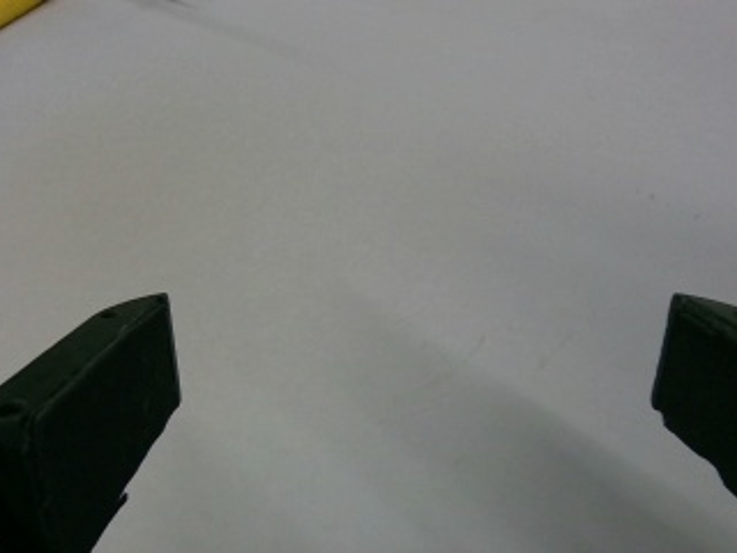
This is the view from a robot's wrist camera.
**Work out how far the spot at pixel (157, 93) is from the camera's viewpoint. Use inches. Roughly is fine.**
Roughly 11 inches from the viewpoint.

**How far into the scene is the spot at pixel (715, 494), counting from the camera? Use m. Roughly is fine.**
About 0.12 meters.

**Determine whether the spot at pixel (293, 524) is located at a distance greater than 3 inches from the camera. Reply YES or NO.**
YES

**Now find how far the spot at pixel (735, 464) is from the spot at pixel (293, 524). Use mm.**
Around 101 millimeters.

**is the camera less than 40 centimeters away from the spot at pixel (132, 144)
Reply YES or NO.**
YES

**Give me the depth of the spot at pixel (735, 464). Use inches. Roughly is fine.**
3 inches from the camera.

